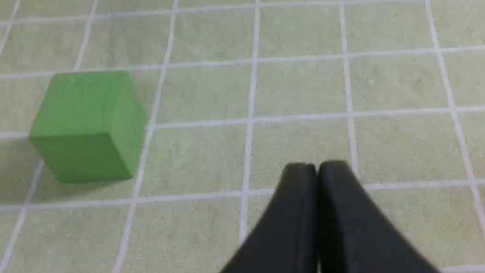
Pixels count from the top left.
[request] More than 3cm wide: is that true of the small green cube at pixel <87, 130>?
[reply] Yes.
